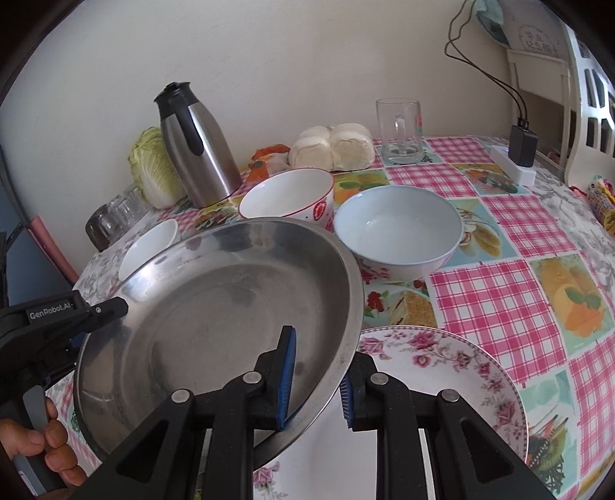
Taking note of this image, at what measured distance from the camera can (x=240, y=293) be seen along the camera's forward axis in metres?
0.197

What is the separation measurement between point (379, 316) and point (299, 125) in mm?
514

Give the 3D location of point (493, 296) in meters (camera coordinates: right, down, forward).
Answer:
(0.166, 0.023, 0.168)

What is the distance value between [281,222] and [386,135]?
0.974 feet

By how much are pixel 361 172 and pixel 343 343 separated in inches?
13.56

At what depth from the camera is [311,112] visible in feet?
1.568

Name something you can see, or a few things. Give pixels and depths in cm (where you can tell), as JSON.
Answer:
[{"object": "round steel plate", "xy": [215, 315], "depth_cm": 18.7}, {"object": "glass mug", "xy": [399, 130]}, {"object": "pale blue bowl", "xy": [399, 227], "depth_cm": 21.8}, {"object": "floral plate", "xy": [441, 369], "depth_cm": 13.6}, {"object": "plain white bowl", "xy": [150, 242], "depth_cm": 30.4}, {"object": "steel thermos jug", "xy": [200, 146], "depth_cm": 32.6}]

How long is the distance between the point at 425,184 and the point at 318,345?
0.939ft

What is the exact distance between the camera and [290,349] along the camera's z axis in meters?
0.097

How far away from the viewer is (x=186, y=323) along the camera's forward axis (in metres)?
0.187

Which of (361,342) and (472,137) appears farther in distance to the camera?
(472,137)

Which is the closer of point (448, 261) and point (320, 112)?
point (448, 261)

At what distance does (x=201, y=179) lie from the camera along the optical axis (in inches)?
15.98

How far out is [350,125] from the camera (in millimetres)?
363

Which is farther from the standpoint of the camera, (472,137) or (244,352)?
(472,137)

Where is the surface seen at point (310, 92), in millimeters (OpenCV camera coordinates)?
(-2, -421, 439)

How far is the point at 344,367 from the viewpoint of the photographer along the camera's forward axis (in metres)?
0.084

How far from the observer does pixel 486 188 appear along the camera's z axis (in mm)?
267
